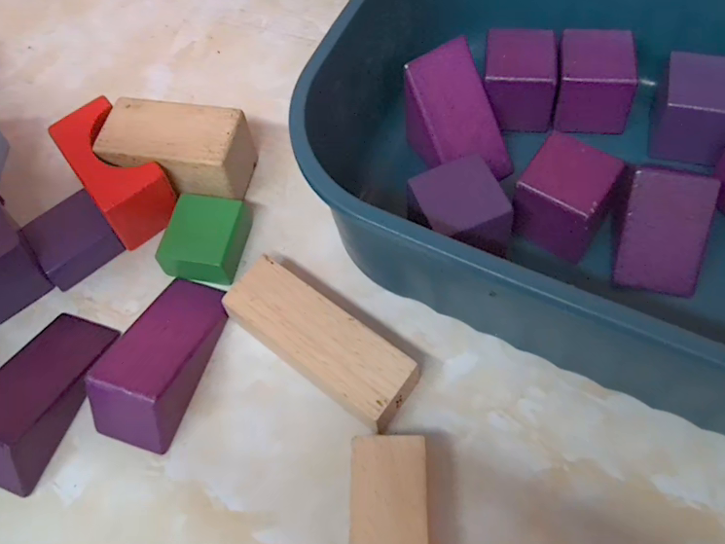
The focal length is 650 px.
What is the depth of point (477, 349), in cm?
24.2
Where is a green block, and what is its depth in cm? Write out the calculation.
Location: (203, 241)
Opposite edges: (195, 281), (211, 197)
Size in the image = √((211 - 195)² + (281 - 197)²) = 86 px
Physical size ≈ 3.4 cm
Distance from the camera = focal length · physical size / size in the image = 650 · 3.4 / 86 = 25.7 cm
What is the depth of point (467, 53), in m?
0.265
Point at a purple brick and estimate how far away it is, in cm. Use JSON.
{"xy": [9, 423], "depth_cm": 22.5}
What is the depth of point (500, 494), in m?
0.216
